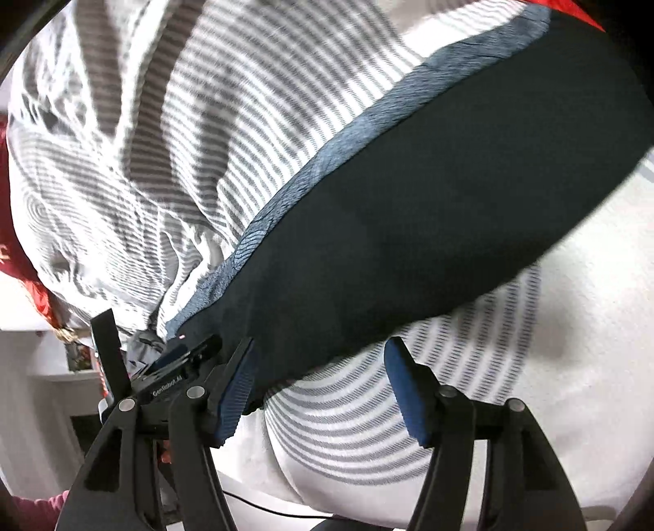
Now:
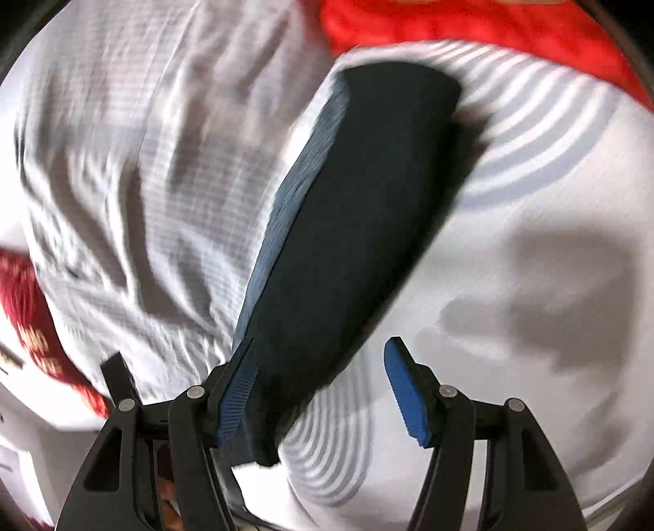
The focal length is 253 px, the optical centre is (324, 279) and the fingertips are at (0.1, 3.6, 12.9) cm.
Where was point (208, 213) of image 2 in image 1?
[282, 55]
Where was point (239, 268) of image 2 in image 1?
[288, 138]
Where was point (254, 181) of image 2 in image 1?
[357, 46]
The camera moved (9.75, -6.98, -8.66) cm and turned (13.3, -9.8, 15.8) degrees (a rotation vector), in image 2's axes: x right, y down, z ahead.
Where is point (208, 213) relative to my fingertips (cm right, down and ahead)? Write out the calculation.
Match in image 1: (282, 55)
Lens distortion: too large to triangulate
Estimated depth ~ 30.1 cm
Right of the camera ~ -15.3 cm
Down from the camera ~ -8.7 cm
Offset = (right, down, depth) - fingertips = (-15.3, -8.7, 30.1) - (0.1, 3.6, 12.9) = (-15.4, -12.3, 17.2) cm
Between the fingers? no
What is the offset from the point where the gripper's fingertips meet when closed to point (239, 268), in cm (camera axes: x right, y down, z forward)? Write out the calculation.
Match in image 1: (288, 138)
Lens distortion: noticeable, but triangulation still works here
With the camera's turn undone = (288, 138) rotated by (-13.3, 9.8, -15.8) degrees = (307, 216)
Shift in x = 307 - 239 = 68 px
Pixels from centre = 307 - 324 = -17 px
Depth = (focal length * move right - pixels from centre * move ahead) / shift = (253 * 9.75 - (-17) * (-8.66)) / 68 = (2466.75 - 147.22) / 68 = 2319.53 / 68 = 34.1 cm
Right of the camera ~ -11.9 cm
Down from the camera ~ -1.4 cm
Offset = (right, down, depth) - fingertips = (-11.9, -1.4, 34.1) - (0.1, 3.6, 12.9) = (-12.0, -5.0, 21.2) cm
Between the fingers? no
